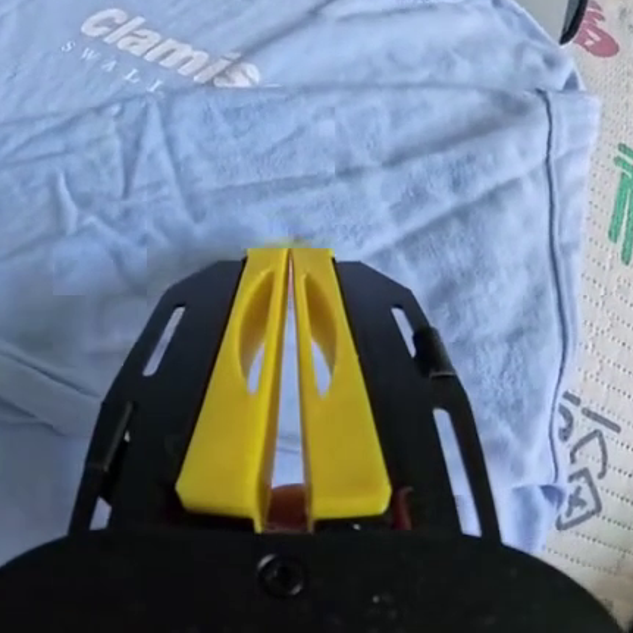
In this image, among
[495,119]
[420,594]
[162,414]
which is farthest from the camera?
[495,119]

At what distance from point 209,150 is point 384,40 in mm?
171

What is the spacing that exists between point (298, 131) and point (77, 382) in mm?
200

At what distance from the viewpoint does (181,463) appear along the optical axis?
0.07 m

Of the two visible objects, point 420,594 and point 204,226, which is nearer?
point 420,594

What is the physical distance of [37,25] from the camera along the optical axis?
0.27 m

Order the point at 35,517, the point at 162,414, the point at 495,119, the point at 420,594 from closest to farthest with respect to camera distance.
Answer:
the point at 420,594, the point at 162,414, the point at 35,517, the point at 495,119

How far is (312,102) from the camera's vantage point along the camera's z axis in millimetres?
252

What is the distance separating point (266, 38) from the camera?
0.27 m

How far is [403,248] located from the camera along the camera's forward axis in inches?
8.99

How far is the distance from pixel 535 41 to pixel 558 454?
338mm

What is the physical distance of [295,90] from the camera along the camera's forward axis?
255 millimetres

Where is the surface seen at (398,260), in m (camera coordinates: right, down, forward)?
(0.046, -0.031, 0.227)

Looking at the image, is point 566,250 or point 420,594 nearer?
point 420,594

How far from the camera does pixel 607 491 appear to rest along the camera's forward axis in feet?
0.74

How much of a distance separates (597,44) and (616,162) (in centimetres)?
17.8

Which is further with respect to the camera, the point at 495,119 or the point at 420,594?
the point at 495,119

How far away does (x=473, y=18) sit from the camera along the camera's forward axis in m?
0.29

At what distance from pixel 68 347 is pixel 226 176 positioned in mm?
136

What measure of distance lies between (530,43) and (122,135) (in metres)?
0.35

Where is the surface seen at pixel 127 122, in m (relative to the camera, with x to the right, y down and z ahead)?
(-0.129, -0.129, 0.240)

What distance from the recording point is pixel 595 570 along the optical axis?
21.3cm

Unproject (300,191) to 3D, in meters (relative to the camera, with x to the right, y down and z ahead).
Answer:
(-0.009, -0.073, 0.235)
